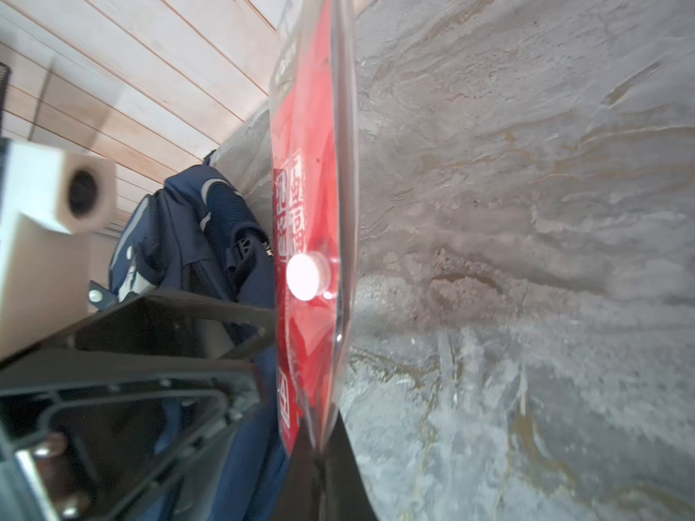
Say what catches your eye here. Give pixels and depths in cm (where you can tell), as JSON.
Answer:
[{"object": "clear sleeve", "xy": [305, 180]}, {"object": "bag", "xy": [192, 226], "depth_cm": 29.6}]

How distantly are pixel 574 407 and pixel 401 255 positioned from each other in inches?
4.55

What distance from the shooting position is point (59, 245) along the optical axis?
11.6 centimetres

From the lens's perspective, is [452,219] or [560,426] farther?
[452,219]

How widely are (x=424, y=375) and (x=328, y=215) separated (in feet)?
0.461

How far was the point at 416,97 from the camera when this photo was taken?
0.784 feet

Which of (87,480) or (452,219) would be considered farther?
(452,219)

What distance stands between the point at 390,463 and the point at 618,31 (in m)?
0.259

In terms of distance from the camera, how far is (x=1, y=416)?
0.246 feet

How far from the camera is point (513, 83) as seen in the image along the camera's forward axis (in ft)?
0.637

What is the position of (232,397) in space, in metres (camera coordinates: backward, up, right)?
(-0.101, -0.046, -0.041)

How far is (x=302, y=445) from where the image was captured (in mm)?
75

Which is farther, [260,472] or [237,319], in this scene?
[260,472]

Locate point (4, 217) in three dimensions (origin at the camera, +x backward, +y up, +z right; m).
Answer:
(-0.096, 0.015, -0.128)

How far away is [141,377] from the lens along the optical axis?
0.090m

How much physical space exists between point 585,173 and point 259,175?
31.9 cm

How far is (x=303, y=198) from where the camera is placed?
8.6 cm

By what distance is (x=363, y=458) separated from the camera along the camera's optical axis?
197 mm
